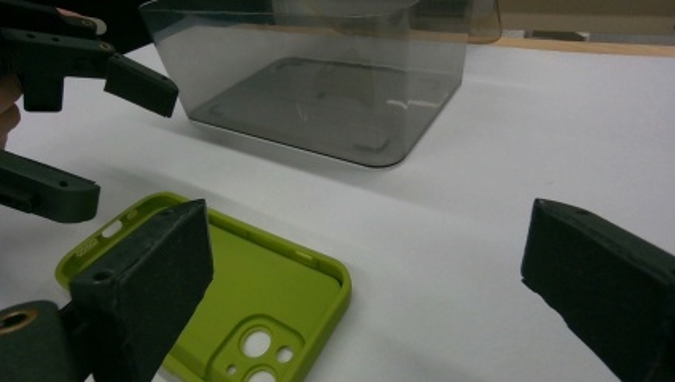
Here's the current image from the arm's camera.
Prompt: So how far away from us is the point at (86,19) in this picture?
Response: About 20 cm from the camera.

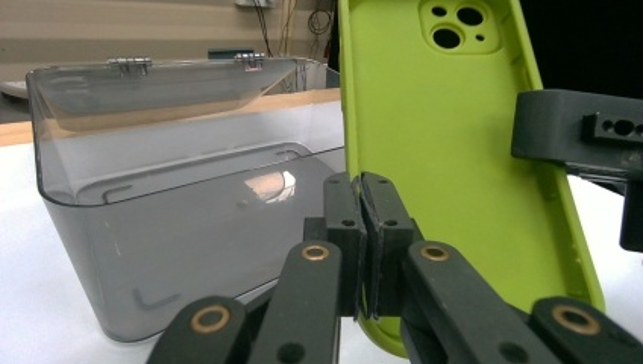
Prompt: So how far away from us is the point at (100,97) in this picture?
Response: About 25 cm from the camera.

